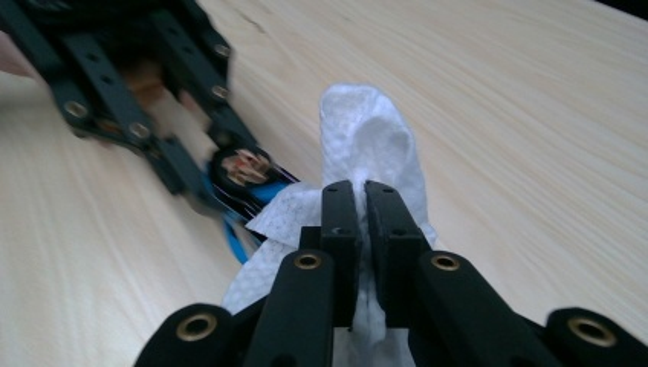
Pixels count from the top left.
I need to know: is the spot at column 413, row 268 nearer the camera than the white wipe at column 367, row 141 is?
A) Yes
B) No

A)

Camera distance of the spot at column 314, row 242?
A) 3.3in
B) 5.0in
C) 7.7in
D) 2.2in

A)

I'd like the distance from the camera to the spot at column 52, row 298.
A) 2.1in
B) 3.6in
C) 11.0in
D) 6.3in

D)

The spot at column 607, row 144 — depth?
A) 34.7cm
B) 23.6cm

B)

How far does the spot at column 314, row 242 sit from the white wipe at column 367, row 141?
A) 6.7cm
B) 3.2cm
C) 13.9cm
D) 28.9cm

A)

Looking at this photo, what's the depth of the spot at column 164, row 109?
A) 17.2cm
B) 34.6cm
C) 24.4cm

C)

